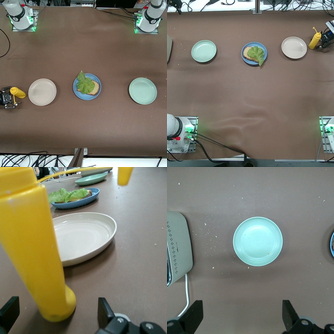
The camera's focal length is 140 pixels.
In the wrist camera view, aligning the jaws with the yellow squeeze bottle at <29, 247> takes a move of 2 cm left and 7 cm up.
